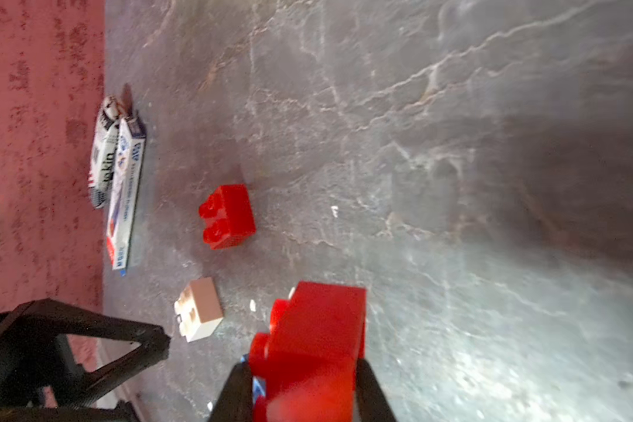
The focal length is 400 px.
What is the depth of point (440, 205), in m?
0.15
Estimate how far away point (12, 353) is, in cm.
21.3
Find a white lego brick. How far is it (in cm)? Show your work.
Location: (198, 310)
Edges: (176, 315), (219, 303)
Apparent size = sqrt((219 - 176)**2 + (315 - 303)**2) = 45 px
True size ~ 3.4 cm
Depth = focal length * true size / apparent size = 400 * 3.4 / 45 = 30.2 cm
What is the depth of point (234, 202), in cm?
25.4
